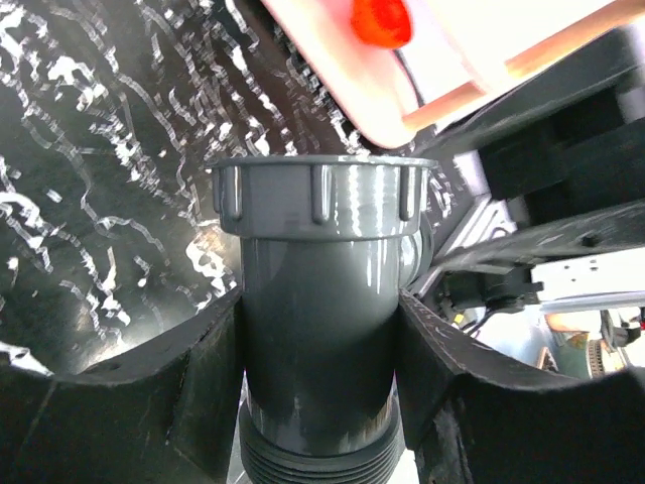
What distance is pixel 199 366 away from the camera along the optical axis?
0.086 m

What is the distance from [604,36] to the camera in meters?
0.183

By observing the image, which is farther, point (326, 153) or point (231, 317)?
point (326, 153)

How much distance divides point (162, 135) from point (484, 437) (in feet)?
1.285

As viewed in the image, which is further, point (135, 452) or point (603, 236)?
point (603, 236)

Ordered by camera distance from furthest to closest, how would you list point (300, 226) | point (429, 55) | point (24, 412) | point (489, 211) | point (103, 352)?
point (489, 211)
point (429, 55)
point (103, 352)
point (300, 226)
point (24, 412)

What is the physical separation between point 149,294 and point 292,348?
272 millimetres

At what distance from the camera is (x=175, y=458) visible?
0.075 meters

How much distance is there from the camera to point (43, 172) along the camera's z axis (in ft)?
1.002

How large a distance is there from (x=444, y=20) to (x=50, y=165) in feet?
1.335

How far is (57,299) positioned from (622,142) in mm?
376

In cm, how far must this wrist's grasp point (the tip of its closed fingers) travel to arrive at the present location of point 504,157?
16.5

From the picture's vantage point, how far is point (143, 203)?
0.353 meters

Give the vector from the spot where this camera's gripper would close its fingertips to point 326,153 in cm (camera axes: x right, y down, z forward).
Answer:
(0.5, -14.4, 38.3)

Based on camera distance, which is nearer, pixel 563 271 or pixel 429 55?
pixel 563 271

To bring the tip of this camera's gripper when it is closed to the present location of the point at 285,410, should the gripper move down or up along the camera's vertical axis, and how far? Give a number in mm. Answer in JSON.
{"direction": "down", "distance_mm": 29}

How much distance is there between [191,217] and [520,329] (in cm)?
71.5

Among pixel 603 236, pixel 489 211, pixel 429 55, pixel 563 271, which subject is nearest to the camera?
pixel 603 236

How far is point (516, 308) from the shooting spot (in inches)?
21.25

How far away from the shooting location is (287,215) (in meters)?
0.099

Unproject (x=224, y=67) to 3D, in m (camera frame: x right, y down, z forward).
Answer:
(-0.115, -0.205, 0.449)

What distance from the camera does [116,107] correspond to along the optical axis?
0.355 m

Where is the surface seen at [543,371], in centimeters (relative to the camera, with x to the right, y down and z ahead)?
(4.2, 2.4, 7.4)

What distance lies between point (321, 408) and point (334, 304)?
0.105 feet

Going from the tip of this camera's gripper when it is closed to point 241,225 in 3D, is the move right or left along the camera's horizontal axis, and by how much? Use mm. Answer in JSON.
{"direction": "left", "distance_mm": 20}

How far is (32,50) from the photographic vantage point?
0.320 meters

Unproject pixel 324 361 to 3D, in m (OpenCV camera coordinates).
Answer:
(0.000, 0.032, 0.109)
